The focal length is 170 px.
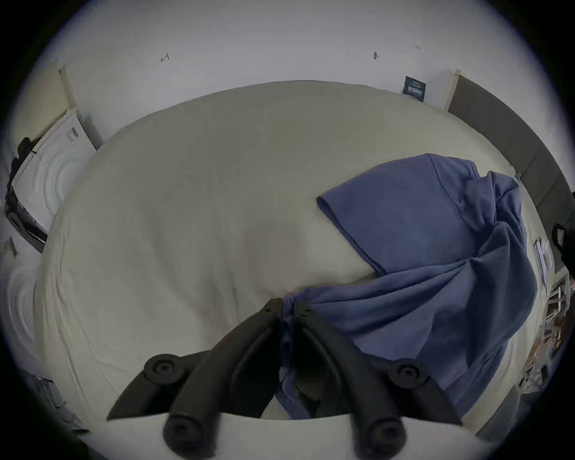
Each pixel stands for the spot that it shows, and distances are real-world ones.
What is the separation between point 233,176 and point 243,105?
300mm

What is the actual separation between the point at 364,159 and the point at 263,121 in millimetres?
194

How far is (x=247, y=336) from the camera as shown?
0.222 feet

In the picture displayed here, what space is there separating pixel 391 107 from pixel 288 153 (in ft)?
1.458

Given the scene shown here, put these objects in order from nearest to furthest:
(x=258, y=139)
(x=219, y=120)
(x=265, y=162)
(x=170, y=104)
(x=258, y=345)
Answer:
(x=258, y=345) < (x=265, y=162) < (x=258, y=139) < (x=219, y=120) < (x=170, y=104)

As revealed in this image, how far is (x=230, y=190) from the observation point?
6.79 inches

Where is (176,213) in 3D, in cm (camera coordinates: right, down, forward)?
(-12.3, -1.9, 16.0)

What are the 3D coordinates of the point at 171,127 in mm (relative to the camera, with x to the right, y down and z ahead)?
(-310, -275, 326)

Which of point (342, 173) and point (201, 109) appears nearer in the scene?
point (342, 173)

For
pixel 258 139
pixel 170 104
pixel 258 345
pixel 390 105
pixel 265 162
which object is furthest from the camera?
pixel 170 104

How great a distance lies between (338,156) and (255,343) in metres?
0.215

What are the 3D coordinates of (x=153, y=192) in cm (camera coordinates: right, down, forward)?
(-18.5, -5.2, 18.2)

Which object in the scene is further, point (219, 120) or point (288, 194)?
point (219, 120)

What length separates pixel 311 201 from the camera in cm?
16.2

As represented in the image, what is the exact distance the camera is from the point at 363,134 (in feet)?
0.788

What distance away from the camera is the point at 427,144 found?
0.796ft

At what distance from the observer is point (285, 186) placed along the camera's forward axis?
0.566 ft

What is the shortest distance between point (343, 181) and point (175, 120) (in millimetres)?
510

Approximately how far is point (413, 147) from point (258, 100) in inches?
15.34

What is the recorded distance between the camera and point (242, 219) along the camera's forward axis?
0.153 meters

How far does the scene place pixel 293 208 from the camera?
0.516 feet

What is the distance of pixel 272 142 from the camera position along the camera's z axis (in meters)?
0.221

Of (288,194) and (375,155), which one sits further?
(375,155)
